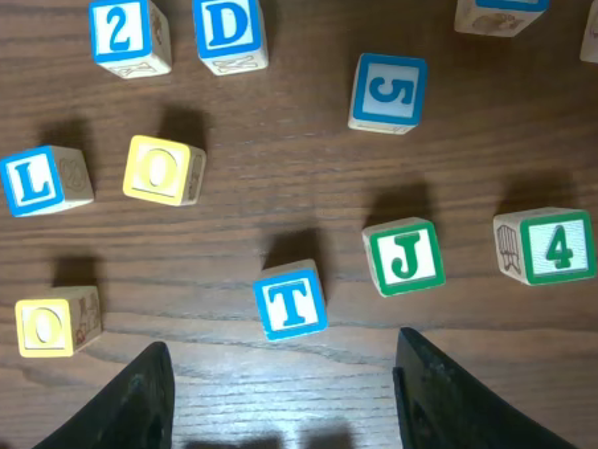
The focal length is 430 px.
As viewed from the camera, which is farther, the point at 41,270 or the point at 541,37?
the point at 41,270

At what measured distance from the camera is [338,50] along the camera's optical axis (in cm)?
22.3

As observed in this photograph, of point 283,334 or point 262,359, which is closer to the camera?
point 283,334

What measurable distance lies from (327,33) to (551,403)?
0.225 metres

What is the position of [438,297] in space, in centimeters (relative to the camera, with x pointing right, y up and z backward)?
(7.3, -3.8, -23.1)

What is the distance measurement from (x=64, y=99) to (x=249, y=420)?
0.208 metres

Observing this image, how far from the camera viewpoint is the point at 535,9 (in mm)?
189

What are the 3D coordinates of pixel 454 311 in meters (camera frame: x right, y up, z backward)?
(0.081, -0.046, -0.231)

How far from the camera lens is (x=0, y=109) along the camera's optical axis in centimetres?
23.4

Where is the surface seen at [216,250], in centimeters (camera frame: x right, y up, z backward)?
(-4.6, -1.4, -23.4)

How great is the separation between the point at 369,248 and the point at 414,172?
0.052 meters

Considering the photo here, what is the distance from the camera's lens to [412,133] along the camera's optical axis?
0.225 metres

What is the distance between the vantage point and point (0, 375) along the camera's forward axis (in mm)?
246

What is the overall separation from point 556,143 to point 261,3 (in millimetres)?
167

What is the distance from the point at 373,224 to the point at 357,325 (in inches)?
2.16

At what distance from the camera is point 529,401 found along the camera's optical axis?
23.3 centimetres

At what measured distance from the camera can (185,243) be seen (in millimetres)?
235

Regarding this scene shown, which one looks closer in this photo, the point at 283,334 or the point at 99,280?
the point at 283,334

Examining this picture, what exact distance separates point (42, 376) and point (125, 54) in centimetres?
19.0

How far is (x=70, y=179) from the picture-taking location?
0.705 feet

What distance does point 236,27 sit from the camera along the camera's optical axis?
0.195m
